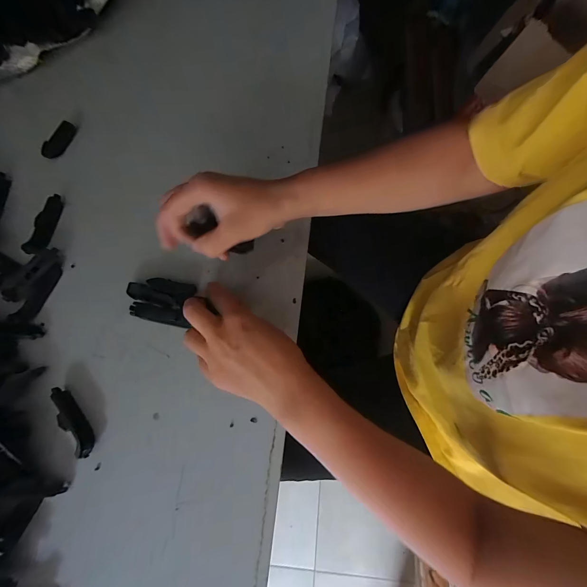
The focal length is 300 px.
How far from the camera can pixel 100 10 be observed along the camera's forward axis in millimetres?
416

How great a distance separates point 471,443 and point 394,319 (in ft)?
1.07

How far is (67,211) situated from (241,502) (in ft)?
1.24

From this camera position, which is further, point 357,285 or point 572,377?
point 357,285

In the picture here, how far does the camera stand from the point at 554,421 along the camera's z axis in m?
0.17

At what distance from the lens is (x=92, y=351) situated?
1.061ft

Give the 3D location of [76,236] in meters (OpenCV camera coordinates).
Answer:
(-0.257, -0.068, 0.351)

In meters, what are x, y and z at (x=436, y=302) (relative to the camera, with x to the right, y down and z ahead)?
(0.169, 0.011, 0.350)

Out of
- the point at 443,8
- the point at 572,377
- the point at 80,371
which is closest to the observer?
the point at 572,377

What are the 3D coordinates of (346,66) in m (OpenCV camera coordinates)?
(0.166, -0.711, 0.931)

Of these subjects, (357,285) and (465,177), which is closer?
(465,177)

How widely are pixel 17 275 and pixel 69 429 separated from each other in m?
0.18

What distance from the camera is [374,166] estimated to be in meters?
0.27

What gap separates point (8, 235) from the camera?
34.5cm

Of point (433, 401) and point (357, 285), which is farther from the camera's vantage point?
point (357, 285)

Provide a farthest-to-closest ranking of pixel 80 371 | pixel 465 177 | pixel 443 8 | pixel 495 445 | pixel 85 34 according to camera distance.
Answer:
pixel 443 8
pixel 85 34
pixel 80 371
pixel 465 177
pixel 495 445

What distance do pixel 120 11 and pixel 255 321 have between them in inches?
19.87

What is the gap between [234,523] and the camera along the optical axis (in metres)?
0.28

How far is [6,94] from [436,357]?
0.63 meters

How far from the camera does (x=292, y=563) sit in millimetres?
752

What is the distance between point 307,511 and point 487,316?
2.664ft

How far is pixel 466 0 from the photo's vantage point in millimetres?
735

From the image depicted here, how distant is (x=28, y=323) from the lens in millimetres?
329
